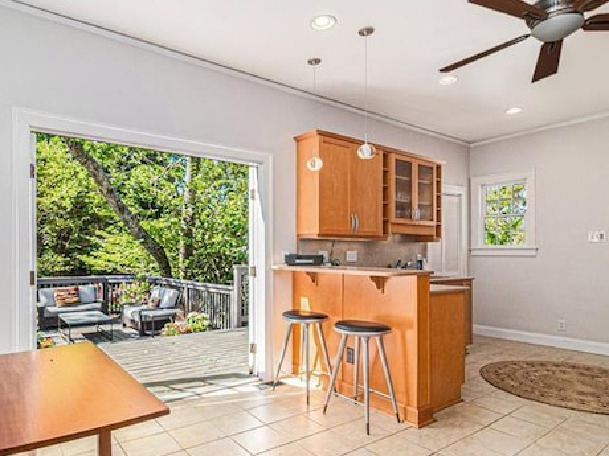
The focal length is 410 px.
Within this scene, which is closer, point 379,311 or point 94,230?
point 379,311

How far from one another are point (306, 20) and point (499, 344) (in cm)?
479

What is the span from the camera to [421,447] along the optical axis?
8.54 ft

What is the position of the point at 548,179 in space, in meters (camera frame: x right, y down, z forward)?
(3.23, -0.64, 5.65)

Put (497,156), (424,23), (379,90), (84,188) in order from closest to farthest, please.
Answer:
(424,23), (379,90), (497,156), (84,188)

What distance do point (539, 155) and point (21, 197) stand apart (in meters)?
5.99

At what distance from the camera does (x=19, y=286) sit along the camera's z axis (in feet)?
8.47

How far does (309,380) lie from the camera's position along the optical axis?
3501 millimetres

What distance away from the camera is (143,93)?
3204mm

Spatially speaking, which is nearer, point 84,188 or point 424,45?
point 424,45

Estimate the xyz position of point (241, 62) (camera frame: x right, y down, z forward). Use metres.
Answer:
(-0.56, -1.45, 3.61)

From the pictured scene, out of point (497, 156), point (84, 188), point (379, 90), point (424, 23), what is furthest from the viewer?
point (84, 188)

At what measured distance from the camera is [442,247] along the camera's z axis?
608 cm

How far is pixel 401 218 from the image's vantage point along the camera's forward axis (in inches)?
192

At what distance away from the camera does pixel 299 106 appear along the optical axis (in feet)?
14.1

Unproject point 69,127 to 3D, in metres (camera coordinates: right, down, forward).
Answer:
(-1.67, -0.71, 2.82)

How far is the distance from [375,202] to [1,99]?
3.38m

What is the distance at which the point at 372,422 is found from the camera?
2.98 metres

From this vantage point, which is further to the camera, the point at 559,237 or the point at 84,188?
the point at 84,188

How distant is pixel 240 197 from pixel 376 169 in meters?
4.12

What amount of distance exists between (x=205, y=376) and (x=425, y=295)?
235cm

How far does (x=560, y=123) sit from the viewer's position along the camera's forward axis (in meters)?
5.55

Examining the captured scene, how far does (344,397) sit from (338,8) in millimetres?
2997
